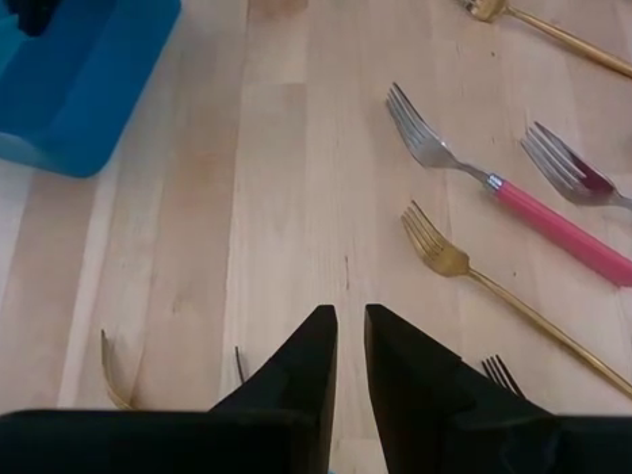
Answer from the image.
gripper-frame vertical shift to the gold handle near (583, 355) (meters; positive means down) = 0.09
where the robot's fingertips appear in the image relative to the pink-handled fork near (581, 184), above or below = below
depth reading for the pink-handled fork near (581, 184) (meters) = 0.27
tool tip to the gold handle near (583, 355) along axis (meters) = 0.12
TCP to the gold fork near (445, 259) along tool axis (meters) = 0.15
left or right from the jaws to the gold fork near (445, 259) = right
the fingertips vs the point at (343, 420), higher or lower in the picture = higher
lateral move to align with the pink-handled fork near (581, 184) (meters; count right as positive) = 0.16
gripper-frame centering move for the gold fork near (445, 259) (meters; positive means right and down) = 0.07, 0.04
